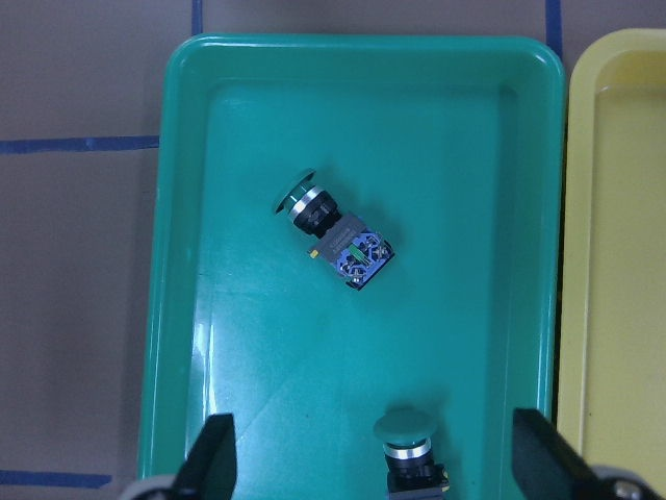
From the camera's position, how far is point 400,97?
32.3 centimetres

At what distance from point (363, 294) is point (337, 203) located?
63 mm

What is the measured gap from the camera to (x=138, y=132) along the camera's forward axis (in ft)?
1.12

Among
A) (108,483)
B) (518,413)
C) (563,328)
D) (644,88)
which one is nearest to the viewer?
(518,413)

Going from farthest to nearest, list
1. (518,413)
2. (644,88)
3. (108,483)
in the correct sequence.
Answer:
(108,483)
(644,88)
(518,413)

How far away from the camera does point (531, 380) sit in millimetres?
291

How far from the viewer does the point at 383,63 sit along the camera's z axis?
0.31m

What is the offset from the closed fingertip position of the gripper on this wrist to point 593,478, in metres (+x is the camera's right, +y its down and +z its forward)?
(0.047, -0.006, -0.051)

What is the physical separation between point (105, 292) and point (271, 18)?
223 mm

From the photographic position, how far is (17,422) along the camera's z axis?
13.48 inches

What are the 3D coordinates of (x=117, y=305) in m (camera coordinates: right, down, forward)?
(-0.152, 0.039, 0.338)

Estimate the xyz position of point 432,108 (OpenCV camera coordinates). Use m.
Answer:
(0.064, -0.093, 0.321)

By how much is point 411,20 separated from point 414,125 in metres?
0.07

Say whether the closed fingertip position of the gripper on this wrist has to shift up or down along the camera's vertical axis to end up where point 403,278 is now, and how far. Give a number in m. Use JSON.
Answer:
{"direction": "up", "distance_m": 0.039}

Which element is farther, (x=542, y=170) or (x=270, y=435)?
(x=270, y=435)

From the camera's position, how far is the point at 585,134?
11.22 inches

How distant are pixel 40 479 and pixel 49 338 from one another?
10.0 cm

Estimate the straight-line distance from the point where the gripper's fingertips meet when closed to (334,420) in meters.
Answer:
0.17

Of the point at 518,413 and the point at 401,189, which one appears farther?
the point at 401,189

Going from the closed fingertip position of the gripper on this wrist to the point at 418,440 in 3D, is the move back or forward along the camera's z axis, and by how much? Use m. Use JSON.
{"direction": "forward", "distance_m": 0.127}

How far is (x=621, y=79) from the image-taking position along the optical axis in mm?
304

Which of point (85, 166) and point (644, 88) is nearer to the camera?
point (644, 88)

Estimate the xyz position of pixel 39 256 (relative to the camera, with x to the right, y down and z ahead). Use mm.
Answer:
(-211, 5, 345)

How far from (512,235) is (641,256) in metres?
0.08

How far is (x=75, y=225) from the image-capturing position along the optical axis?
13.50 inches

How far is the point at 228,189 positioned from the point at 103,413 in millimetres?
179

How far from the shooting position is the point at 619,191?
0.31 meters
